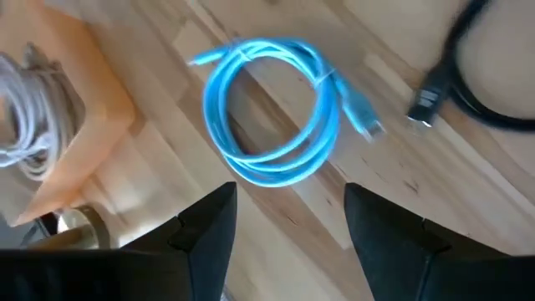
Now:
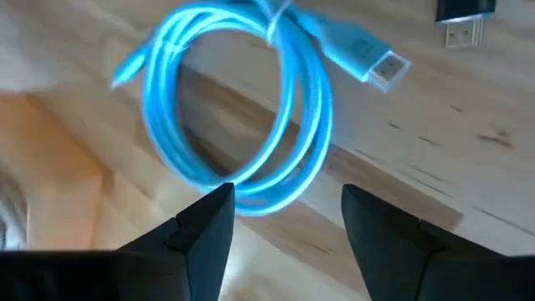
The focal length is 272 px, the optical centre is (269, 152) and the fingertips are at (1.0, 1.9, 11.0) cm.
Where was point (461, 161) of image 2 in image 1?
[392, 193]
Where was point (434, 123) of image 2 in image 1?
[386, 168]
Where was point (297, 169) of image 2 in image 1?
[298, 167]
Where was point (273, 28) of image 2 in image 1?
[320, 81]
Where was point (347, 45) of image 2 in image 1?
[357, 110]
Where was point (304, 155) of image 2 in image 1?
[306, 161]
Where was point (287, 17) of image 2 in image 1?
[329, 77]
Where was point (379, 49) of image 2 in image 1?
[373, 119]
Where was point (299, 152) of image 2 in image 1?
[304, 159]
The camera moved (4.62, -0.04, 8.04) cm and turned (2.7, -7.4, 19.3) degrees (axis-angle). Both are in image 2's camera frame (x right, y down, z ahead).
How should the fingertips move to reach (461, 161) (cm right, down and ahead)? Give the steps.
In image 1: (392, 193)
Lens distortion: small, but the point shifts too little to triangulate reliably
Depth by eye ~ 12.5 cm
Right of the camera ~ 9.0 cm
Down from the camera ~ 0.4 cm
From the fingertips = (right, down, depth) - fingertips = (9.0, 0.4, 12.5) - (1.0, 1.9, 11.0) = (8.0, -1.5, 1.5) cm
Between the fingers? no
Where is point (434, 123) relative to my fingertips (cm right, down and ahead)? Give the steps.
In image 1: (386, 168)
Lens distortion: small
With the camera's turn undone = (386, 168) rotated by (-2.7, 7.4, -19.3) degrees = (431, 134)
Disparity in y = 134 - 123 = 11 px
Pixels from centre = 134 - 152 = -18 px
Depth = (focal length * move down - pixels from centre * move ahead) / disparity = (272 * (-0.04) - (-18) * 8.04) / 11 = (-10.88 - (-144.72)) / 11 = 133.84 / 11 = 12.2 cm
Right of the camera = (x - centre x) * depth / focal length = (434 - 269) * 12.2 / 272 = 7.4 cm
Down from the camera = (y - centre y) * depth / focal length = (123 - 152) * 12.2 / 272 = -1.3 cm
From the fingertips = (right, down, depth) - fingertips = (7.4, -1.3, 12.2) - (1.0, 1.9, 11.0) = (6.4, -3.2, 1.2) cm
Between the fingers? no
